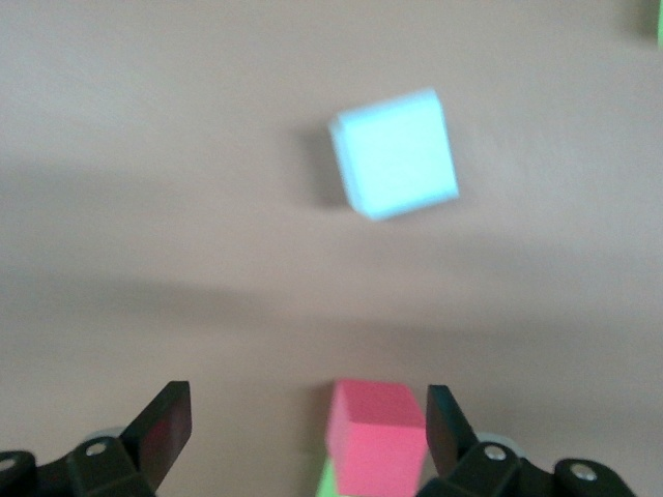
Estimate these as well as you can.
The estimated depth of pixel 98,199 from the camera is 28.2 cm.
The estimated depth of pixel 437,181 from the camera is 24.5 cm.
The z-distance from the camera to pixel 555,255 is 33.3 cm.
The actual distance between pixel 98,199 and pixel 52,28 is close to 11.1 cm.
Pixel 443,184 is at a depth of 24.6 cm.
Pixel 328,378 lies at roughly 33.0 cm from the camera.
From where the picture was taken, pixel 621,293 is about 34.8 cm away.
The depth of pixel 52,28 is 25.8 cm.
